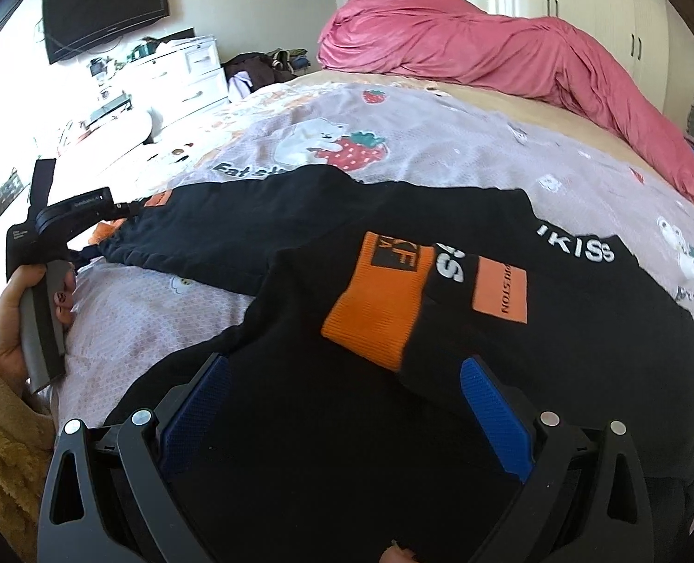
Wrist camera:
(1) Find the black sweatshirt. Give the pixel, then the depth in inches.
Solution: (x=301, y=414), 5.0 in
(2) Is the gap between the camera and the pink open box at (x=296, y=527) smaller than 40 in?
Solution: pink open box not visible
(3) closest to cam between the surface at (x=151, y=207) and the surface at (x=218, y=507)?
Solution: surface at (x=218, y=507)
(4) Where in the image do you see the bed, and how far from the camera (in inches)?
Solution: (x=441, y=127), 14.7 in
